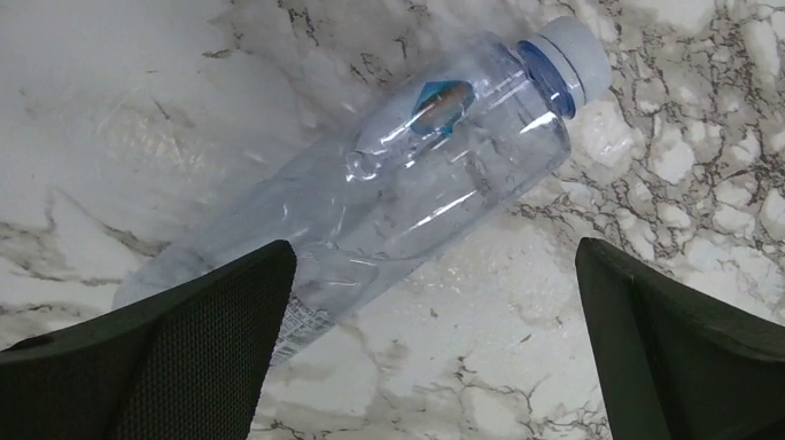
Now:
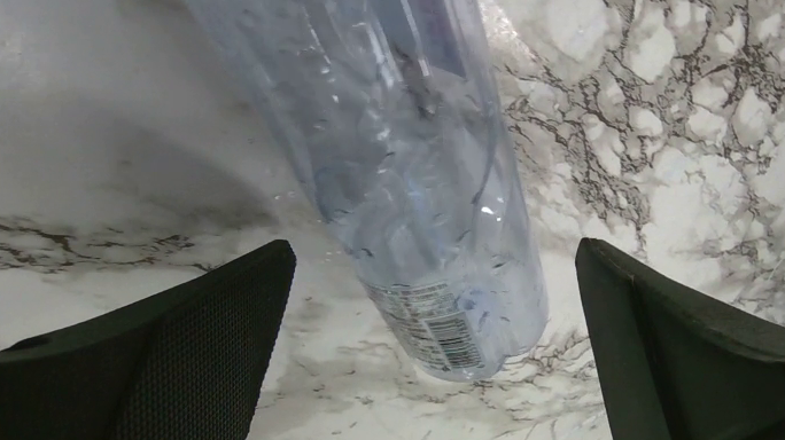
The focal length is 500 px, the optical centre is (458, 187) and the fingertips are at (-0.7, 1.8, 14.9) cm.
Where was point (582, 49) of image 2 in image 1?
[612, 159]
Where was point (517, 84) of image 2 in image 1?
[559, 184]
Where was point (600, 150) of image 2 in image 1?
[634, 238]
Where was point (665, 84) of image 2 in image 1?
[688, 185]
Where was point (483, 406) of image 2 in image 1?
out of view
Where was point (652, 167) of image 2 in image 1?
[684, 254]
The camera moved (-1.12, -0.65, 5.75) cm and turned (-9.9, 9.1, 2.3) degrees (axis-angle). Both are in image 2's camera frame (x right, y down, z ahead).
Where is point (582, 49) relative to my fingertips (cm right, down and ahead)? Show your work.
Same point in image 1: (612, 159)
Lens distortion: small
With the camera's turn undone = (612, 159) rotated by (9.9, -9.1, -2.3) degrees = (528, 68)
Shift in x = 528 − 582 = -54 px
Pixels from centre = 528 − 458 = 70 px
Depth = (focal length × move right − pixels from centre × move ahead) / shift = (500 × (-1.12) − 70 × 5.75) / (-54) = (-560 − 402.5) / (-54) = -962.5 / (-54) = 17.8 cm
Right of the camera = (x − centre x) × depth / focal length = (582 − 458) × 17.8 / 500 = 4.4 cm
Down from the camera = (y − centre y) × depth / focal length = (49 − 187) × 17.8 / 500 = -4.9 cm
From the fingertips = (right, down, depth) − fingertips = (4.4, -4.9, 17.8) − (-0.7, 1.8, 14.9) = (5.1, -6.7, 2.9) cm
Would the fingertips close on that exact spot? no
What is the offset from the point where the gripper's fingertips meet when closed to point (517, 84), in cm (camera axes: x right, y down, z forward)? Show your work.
Same point in image 1: (559, 184)
Lens distortion: small
With the camera's turn undone = (559, 184) rotated by (9.9, -9.1, -2.3) degrees = (477, 95)
Shift in x = 477 − 517 = -40 px
Pixels from centre = 477 − 458 = 19 px
Depth = (focal length × move right − pixels from centre × move ahead) / shift = (500 × (-1.12) − 19 × 5.75) / (-40) = (-560 − 109.25) / (-40) = -669.25 / (-40) = 16.7 cm
Right of the camera = (x − centre x) × depth / focal length = (517 − 458) × 16.7 / 500 = 2.0 cm
Down from the camera = (y − centre y) × depth / focal length = (84 − 187) × 16.7 / 500 = -3.4 cm
From the fingertips = (right, down, depth) − fingertips = (2.0, -3.4, 16.7) − (-0.7, 1.8, 14.9) = (2.7, -5.2, 1.8) cm
Would the fingertips close on that exact spot? no
